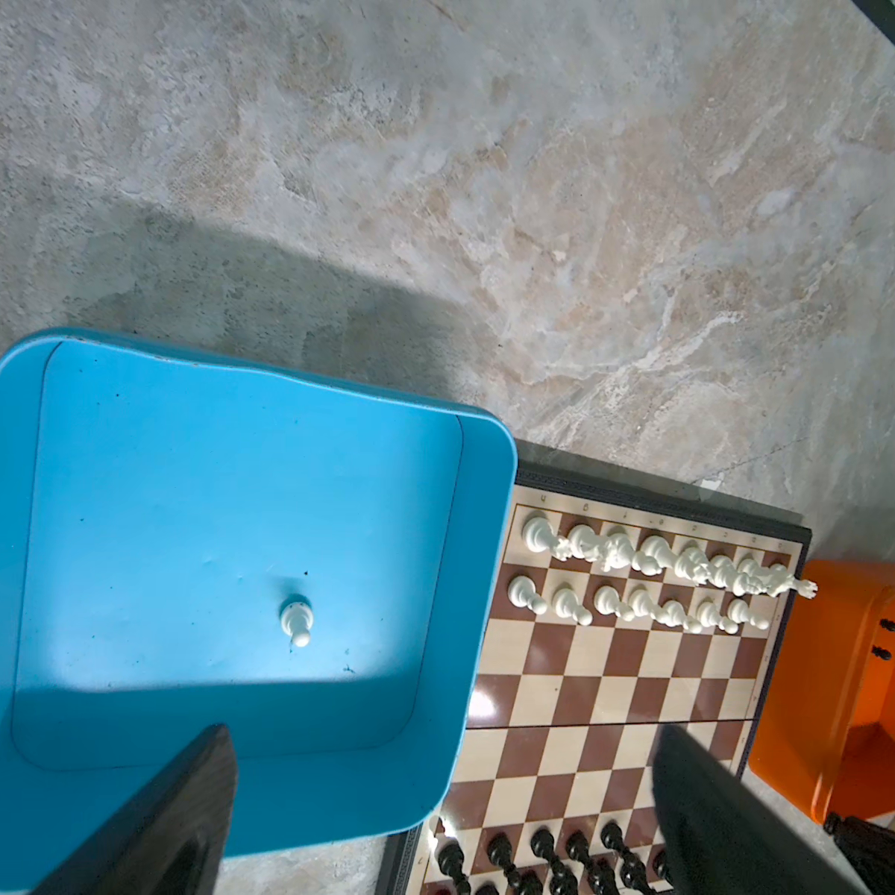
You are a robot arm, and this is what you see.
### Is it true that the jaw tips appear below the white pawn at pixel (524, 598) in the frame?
Yes.

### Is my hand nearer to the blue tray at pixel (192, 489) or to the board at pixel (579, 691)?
The answer is the blue tray.

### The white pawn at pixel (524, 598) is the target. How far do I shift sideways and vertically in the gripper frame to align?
The alignment correction needed for the white pawn at pixel (524, 598) in the tool frame is 47 mm to the right and 97 mm down.

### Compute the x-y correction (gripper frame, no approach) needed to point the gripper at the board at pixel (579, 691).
To center the board at pixel (579, 691) on the tool axis, the gripper moves 89 mm to the right and 175 mm down.

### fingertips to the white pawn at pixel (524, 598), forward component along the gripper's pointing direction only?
Still 151 mm.

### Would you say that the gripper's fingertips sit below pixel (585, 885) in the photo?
No.

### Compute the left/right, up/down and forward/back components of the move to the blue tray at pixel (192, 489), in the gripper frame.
The hand-frame displacement from the fingertips to the blue tray at pixel (192, 489) is 109 mm to the left, 23 mm down and 134 mm forward.

